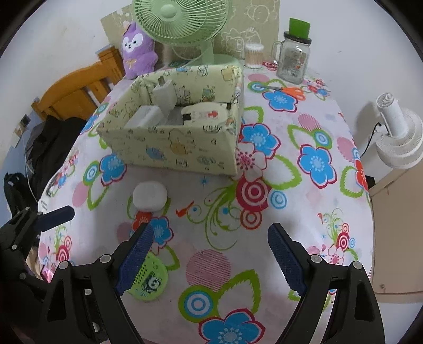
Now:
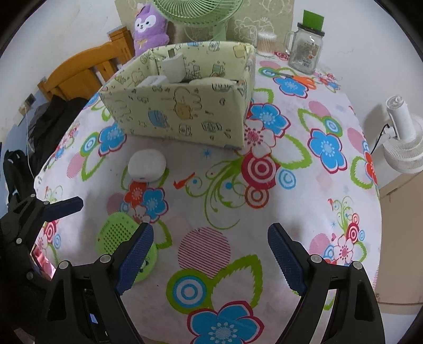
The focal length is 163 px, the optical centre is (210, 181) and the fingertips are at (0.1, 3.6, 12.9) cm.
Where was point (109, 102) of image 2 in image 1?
[107, 139]
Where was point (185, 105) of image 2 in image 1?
[180, 144]
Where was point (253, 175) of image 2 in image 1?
[246, 199]
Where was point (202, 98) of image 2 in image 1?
[195, 138]
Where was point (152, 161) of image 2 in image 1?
[154, 193]
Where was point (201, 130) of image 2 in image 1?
[196, 163]
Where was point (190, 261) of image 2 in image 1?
[197, 278]
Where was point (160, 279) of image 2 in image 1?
[172, 296]
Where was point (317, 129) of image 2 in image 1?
[307, 145]
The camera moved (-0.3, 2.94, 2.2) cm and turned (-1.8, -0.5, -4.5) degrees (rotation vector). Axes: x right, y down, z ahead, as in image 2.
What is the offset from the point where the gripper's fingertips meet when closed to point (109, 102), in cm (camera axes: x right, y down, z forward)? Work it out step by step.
Same point in image 1: (107, 139)
Lens distortion: too large to triangulate
Depth ≈ 17.6 cm
Right of the camera ≈ -14.0 cm
Down from the camera ≈ -10.9 cm
From the fingertips = (right, down, depth) - fingertips = (-14.0, -10.9, 17.6) - (0.1, 3.6, 12.9) = (-14.1, -14.5, 4.7) cm
If I closed now, would that point be between the fingertips? no
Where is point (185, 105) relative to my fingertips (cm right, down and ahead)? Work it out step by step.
Same point in image 1: (180, 144)
Lens distortion: too large to triangulate
Depth ≈ 15.7 cm
Right of the camera ≈ -2.6 cm
Down from the camera ≈ -7.9 cm
From the fingertips = (right, down, depth) - fingertips = (-2.6, -7.9, 15.7) - (0.1, 3.6, 12.9) = (-2.7, -11.5, 2.8) cm
If I closed now, would that point be between the fingertips? no
